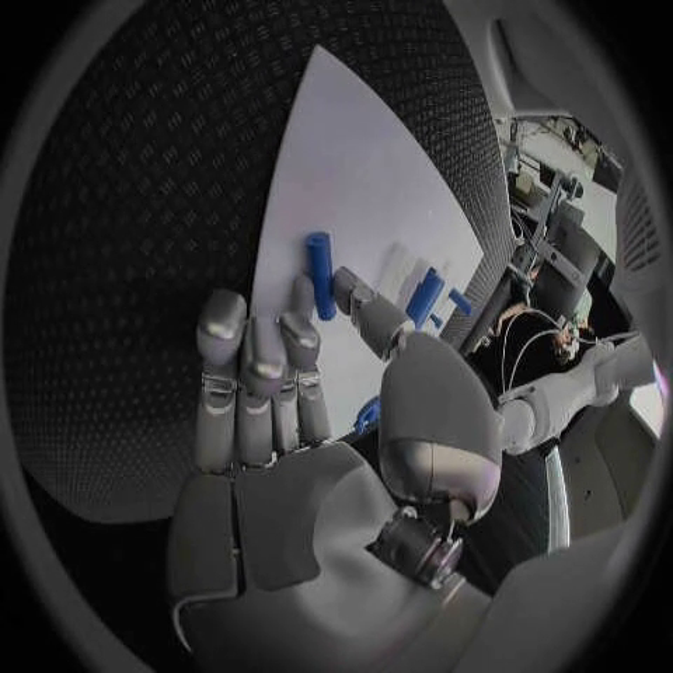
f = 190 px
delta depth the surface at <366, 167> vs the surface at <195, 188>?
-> 0.033m.
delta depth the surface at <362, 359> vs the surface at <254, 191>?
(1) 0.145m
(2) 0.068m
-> (1)
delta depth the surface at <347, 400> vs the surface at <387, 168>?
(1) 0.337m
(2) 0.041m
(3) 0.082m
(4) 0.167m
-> (4)
